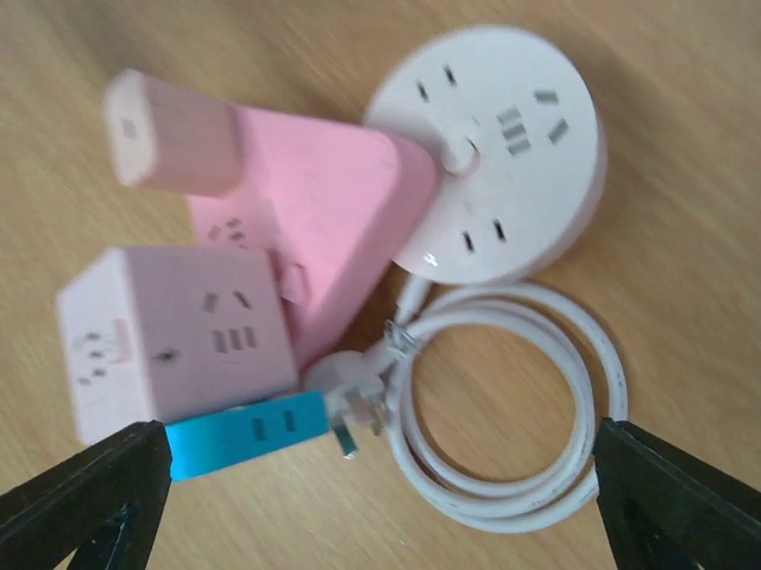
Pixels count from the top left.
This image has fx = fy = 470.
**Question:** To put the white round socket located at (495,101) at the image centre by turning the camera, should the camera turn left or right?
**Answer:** Right.

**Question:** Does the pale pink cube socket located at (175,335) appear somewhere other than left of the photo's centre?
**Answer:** No.

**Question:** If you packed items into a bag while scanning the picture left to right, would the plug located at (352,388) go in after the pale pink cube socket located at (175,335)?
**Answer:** Yes.

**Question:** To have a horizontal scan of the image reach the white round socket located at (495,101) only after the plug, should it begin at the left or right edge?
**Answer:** Left.

